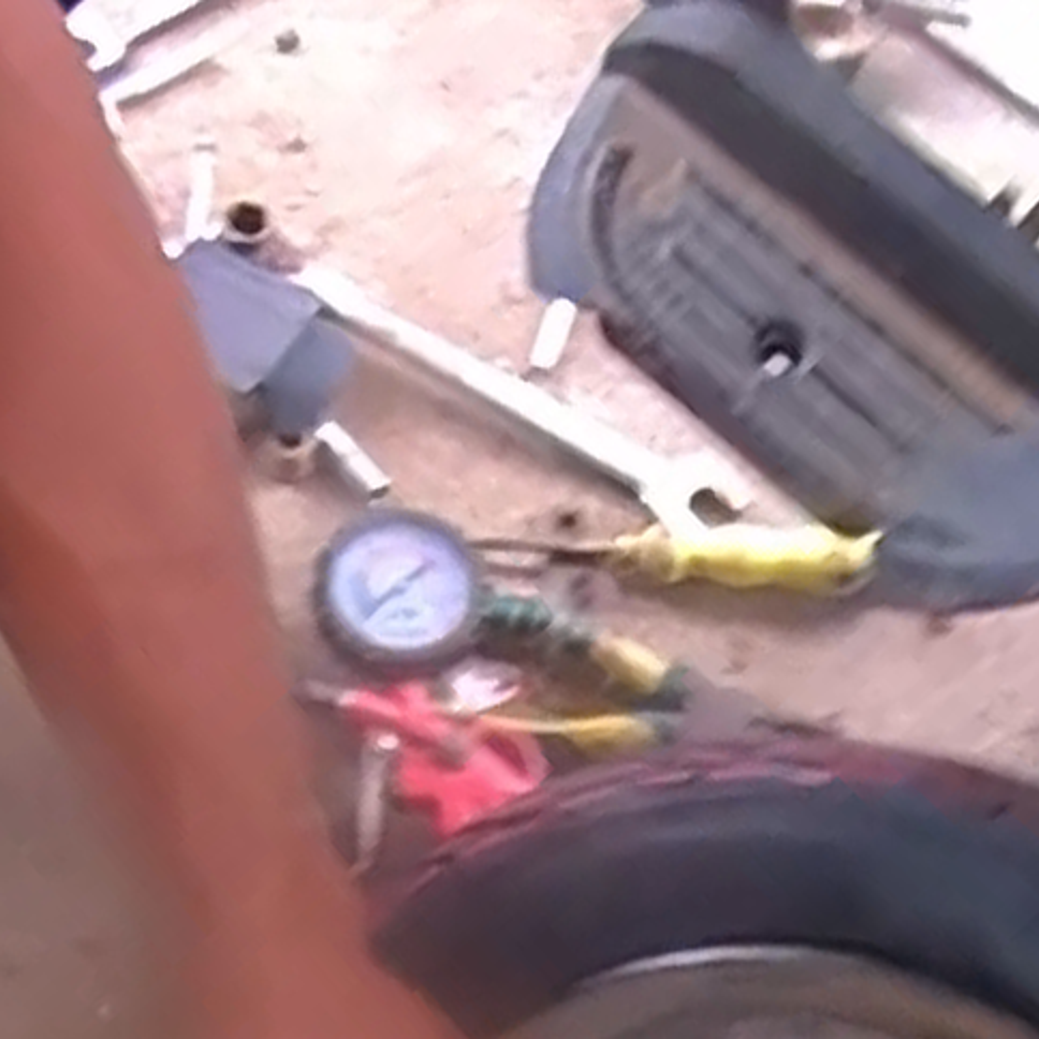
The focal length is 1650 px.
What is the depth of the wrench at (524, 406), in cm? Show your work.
Opposite edges: (298, 269), (708, 526)
True span across the view ≈ 22.6 cm
Span in pixels = sqrt((708 - 298)^2 + (526 - 269)^2) = 484 px
Distance = focal length * true span / span in pixels = 1650 * 22.6 / 484 = 77.0 cm
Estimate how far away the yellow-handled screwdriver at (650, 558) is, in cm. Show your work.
Opposite edges: (470, 543), (877, 543)
True span across the view ≈ 17.8 cm
Span in pixels = 877 - 470 = 407 px
Distance = focal length * true span / span in pixels = 1650 * 17.8 / 407 = 72.2 cm
